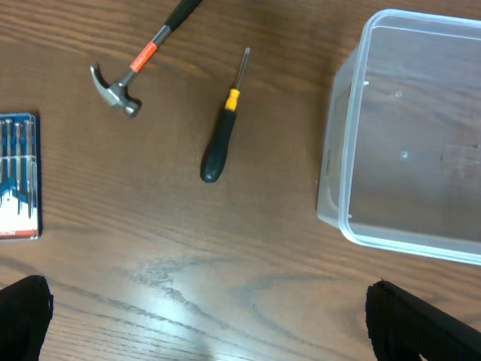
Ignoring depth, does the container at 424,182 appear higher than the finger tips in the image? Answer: yes
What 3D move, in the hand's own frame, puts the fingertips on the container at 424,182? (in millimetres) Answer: 226 mm right, then 79 mm down, then 235 mm forward
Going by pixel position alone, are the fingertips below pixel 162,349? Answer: no
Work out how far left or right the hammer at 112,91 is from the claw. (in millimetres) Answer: 103 mm left
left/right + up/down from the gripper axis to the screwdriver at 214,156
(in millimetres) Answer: 5 mm right, then 53 mm down
